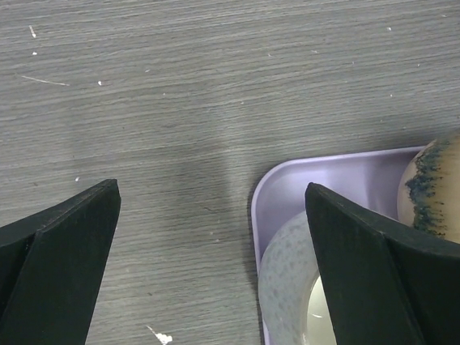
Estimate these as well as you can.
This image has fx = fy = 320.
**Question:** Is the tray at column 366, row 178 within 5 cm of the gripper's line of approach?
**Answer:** No

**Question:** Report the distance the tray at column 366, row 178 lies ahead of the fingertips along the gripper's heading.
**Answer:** 4.7 cm

